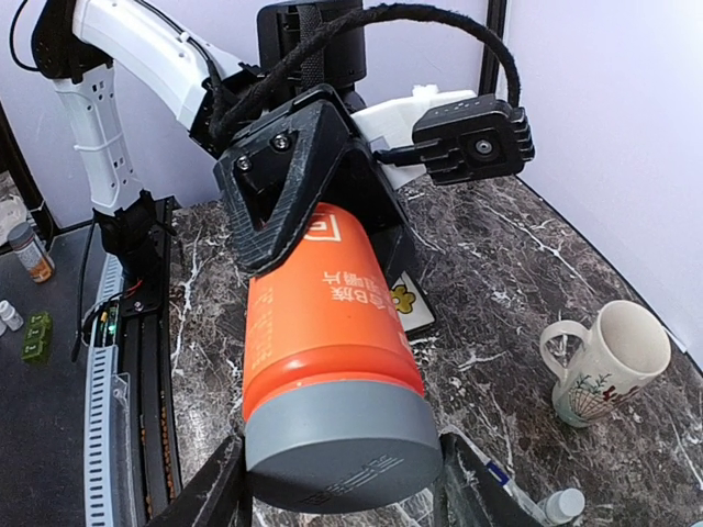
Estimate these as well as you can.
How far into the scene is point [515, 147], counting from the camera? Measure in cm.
about 15.0 cm
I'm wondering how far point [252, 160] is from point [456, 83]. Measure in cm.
about 76.4 cm
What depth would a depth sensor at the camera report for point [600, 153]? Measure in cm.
about 53.4 cm
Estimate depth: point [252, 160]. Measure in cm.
about 16.4 cm
